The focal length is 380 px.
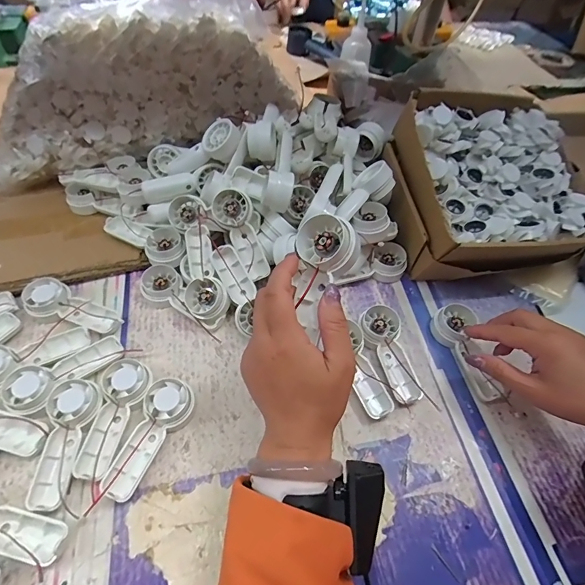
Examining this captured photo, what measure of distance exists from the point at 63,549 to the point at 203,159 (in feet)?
1.383

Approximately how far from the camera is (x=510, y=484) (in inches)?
13.96

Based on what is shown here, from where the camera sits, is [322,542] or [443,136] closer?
[322,542]

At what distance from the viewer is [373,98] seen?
66.4cm

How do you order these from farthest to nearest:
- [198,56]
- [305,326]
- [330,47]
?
[330,47] → [198,56] → [305,326]

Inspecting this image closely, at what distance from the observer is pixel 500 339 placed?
360mm

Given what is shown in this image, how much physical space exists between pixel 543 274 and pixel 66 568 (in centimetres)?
57.1

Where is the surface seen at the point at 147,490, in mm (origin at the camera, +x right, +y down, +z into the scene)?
(-129, 176, 338)

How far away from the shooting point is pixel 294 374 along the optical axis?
0.845 ft

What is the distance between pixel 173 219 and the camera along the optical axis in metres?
0.466

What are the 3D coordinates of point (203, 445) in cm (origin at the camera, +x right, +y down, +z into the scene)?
(-8.5, 14.7, 36.3)

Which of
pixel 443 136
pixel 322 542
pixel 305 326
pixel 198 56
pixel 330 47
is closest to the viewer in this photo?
pixel 322 542

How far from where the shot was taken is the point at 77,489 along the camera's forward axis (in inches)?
13.15

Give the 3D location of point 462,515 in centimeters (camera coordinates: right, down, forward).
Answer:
(15.2, 19.9, 33.8)

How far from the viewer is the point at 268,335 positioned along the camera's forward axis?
0.267m

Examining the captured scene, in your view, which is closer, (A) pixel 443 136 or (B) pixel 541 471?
(B) pixel 541 471

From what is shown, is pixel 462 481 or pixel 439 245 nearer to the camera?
pixel 462 481

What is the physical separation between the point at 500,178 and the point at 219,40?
43.1cm

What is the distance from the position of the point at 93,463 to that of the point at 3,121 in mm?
469

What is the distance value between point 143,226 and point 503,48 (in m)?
1.083

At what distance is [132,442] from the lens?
350mm

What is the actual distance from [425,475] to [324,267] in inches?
8.84

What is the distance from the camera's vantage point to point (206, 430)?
14.64 inches
